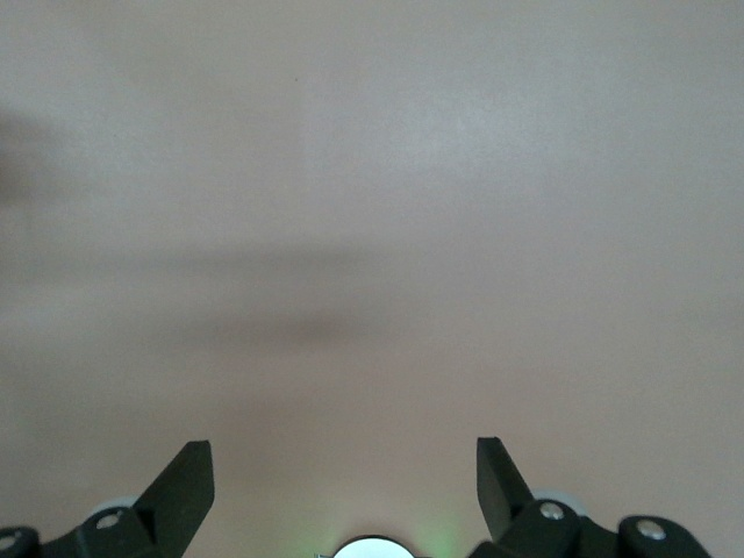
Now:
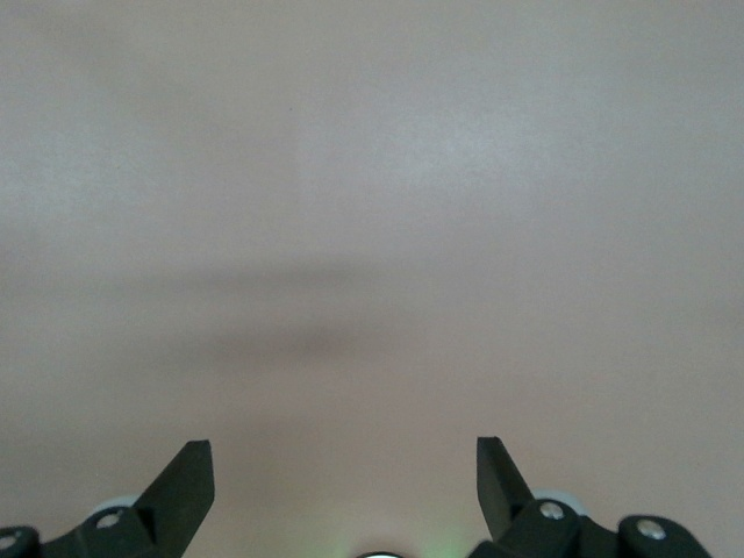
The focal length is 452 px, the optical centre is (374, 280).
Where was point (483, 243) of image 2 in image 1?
[490, 227]
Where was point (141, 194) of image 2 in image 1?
[138, 164]
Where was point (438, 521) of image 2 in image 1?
[433, 507]
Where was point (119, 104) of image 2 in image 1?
[116, 68]
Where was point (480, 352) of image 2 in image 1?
[483, 339]
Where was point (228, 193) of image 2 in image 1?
[229, 166]
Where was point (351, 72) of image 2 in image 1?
[360, 43]
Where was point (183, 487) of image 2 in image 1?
on the gripper
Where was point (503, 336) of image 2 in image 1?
[507, 323]
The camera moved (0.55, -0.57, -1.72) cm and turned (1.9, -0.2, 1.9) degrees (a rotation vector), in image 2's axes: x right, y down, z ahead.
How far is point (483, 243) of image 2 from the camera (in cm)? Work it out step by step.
In image 1: (490, 227)
Lens distortion: small
Corrected for the turn = (490, 227) rotated by (-1.9, 0.2, -1.9) degrees = (490, 238)
Disparity in x = 490 - 483 = 7 px, too small to triangulate
Estimated depth ≈ 61.6 cm
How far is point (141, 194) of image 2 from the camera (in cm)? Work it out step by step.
In image 1: (138, 164)
Lens distortion: small
Corrected for the turn = (138, 164) rotated by (-1.9, 0.2, -1.9) degrees = (138, 188)
Disparity in y = 188 - 194 = -6 px, too small to triangulate
Estimated depth ≈ 61.3 cm
